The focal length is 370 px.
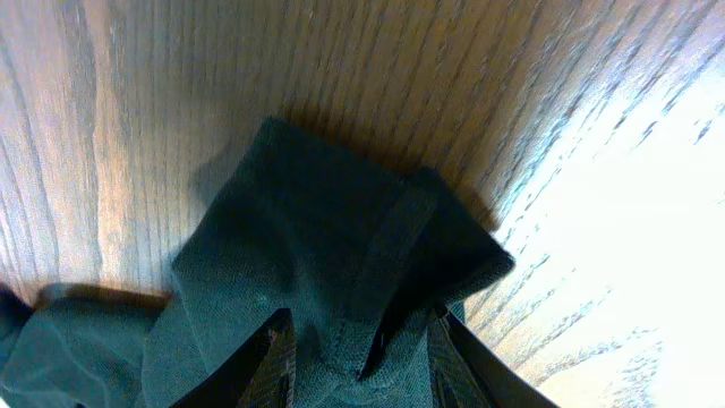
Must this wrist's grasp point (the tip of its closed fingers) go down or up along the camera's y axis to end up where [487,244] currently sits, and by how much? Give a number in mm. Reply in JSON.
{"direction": "up", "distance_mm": 24}

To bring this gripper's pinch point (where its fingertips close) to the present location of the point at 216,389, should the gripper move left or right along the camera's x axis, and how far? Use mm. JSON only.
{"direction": "left", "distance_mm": 22}

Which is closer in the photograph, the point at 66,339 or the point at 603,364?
the point at 603,364

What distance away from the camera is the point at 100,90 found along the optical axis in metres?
0.125

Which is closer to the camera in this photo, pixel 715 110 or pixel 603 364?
pixel 715 110

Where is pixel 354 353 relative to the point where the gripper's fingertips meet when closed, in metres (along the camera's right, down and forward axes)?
(-0.001, 0.002, -0.006)

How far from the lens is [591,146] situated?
0.087m

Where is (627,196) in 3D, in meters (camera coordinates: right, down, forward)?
(0.066, -0.001, 0.090)

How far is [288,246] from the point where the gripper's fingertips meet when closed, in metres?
0.030

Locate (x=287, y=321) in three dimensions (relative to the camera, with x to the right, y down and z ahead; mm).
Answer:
(-17, 28, 86)

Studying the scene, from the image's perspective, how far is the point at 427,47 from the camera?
0.288 ft

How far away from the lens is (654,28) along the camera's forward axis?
0.074 metres

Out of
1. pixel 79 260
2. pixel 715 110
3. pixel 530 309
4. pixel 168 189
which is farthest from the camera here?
pixel 79 260

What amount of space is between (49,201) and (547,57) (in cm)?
20.3

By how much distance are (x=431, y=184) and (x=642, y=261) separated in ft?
0.195

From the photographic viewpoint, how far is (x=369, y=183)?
96mm

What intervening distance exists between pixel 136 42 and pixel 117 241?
93 millimetres

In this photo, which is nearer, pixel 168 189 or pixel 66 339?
pixel 168 189

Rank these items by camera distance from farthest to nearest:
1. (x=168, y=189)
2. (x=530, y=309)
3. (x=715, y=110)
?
(x=168, y=189) > (x=530, y=309) > (x=715, y=110)

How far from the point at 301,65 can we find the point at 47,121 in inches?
4.43

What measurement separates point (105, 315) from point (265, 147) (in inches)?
5.88

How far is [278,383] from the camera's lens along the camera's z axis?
77 mm

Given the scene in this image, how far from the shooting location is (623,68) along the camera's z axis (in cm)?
7.8

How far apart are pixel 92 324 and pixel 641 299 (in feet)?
0.767

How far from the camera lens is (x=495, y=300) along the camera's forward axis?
0.117 m

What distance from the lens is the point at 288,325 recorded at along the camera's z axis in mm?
86

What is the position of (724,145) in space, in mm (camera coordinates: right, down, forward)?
(79, -12, 79)
